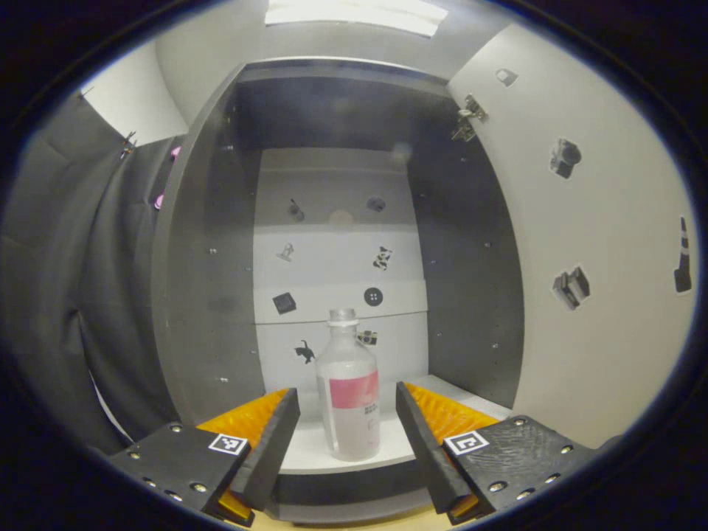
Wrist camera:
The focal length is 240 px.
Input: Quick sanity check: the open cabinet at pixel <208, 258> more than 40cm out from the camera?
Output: no
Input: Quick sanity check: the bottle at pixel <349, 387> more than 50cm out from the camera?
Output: no
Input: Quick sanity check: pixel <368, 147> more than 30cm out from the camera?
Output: yes
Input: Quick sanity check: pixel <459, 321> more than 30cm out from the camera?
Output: yes
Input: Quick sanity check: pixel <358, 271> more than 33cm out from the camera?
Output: yes
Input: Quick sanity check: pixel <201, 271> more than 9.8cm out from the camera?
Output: yes
